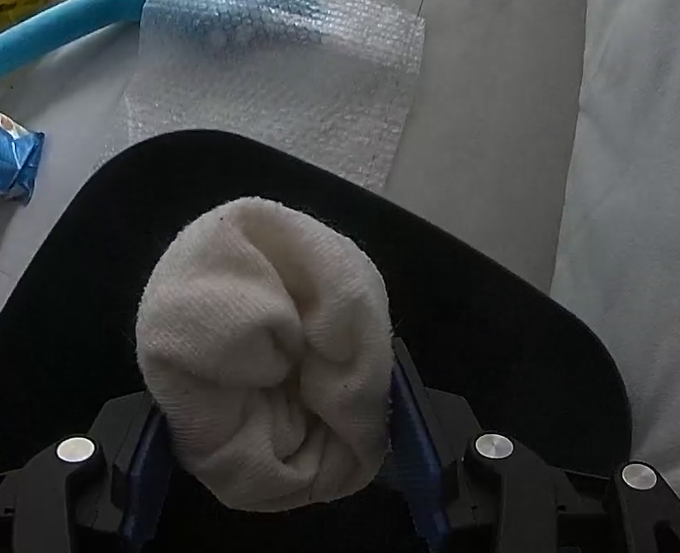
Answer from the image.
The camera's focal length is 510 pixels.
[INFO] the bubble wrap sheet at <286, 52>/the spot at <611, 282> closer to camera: the spot at <611, 282>
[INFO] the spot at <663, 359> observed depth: 0.126 metres
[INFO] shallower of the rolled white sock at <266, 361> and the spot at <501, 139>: the rolled white sock at <266, 361>
